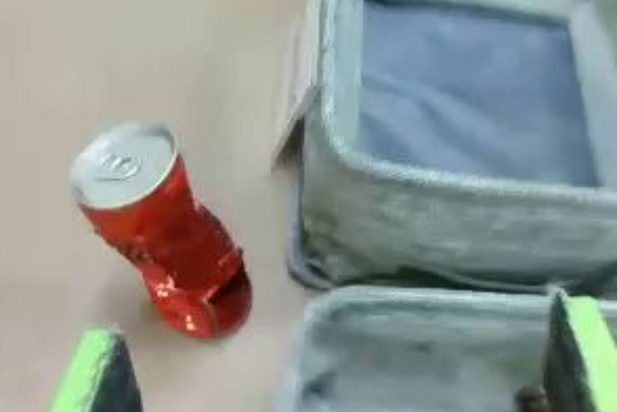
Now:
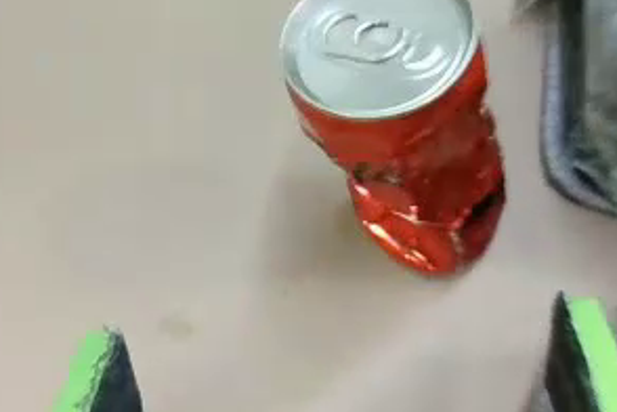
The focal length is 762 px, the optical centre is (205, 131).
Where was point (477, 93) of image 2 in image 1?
[184, 192]
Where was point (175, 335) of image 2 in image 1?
[33, 387]
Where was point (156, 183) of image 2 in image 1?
[20, 291]
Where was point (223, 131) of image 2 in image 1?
[66, 255]
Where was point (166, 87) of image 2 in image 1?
[28, 229]
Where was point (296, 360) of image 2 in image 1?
hidden
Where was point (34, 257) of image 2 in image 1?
out of view
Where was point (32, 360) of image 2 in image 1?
out of view
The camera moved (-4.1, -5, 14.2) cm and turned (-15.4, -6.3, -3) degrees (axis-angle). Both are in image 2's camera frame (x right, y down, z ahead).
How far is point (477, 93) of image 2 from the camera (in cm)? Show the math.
In image 1: (184, 192)
Lens distortion: too large to triangulate
Depth by eye: about 18.4 cm
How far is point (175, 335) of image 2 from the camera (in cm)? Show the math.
In image 1: (33, 387)
Lens distortion: too large to triangulate
Depth by eye: about 27.6 cm
